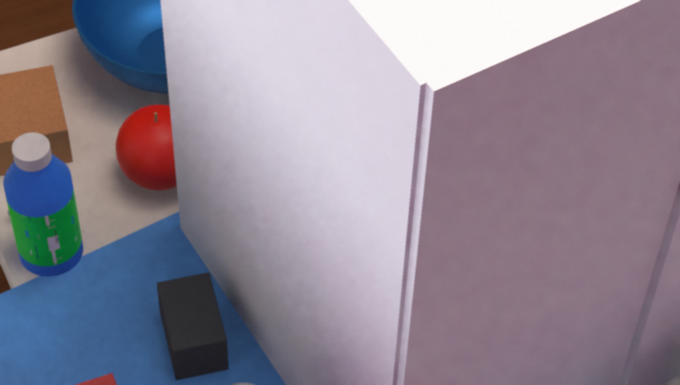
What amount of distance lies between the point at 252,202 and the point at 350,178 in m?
0.213

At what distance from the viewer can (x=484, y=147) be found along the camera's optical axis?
0.903m

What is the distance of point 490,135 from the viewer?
0.898 metres

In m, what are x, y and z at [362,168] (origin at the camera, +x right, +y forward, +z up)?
(0.014, 0.960, 0.014)

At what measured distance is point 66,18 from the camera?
164.2 centimetres

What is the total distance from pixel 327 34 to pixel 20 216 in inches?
18.51

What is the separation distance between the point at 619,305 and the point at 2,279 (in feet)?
3.156

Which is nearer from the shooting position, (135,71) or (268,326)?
(268,326)

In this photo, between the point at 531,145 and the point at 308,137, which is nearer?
the point at 531,145

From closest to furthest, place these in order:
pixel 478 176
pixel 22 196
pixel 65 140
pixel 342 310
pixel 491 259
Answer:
pixel 478 176 → pixel 491 259 → pixel 342 310 → pixel 22 196 → pixel 65 140

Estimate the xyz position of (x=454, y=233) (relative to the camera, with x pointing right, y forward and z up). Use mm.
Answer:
(68, 954, -24)

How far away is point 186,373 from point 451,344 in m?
0.315

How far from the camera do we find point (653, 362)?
49.61 inches

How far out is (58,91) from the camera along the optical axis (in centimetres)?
143.7

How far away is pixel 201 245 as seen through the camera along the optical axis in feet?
4.467

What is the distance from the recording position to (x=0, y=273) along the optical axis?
1898 mm

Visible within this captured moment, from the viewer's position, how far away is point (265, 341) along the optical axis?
1.306 m
